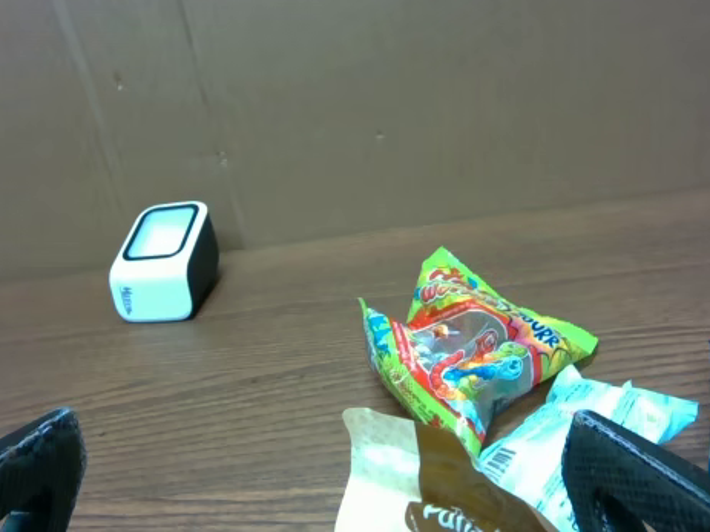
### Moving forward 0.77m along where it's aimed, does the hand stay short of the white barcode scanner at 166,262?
no

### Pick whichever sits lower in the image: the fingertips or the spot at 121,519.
the spot at 121,519

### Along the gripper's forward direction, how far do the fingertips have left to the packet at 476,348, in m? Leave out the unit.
0.195

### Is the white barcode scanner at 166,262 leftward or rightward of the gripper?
left

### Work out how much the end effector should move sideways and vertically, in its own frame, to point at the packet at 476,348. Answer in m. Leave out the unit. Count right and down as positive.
(0.099, 0.117)

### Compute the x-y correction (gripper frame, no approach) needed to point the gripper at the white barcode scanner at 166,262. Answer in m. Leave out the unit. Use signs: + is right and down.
(-0.159, 0.147)

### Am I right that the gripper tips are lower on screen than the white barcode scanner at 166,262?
yes

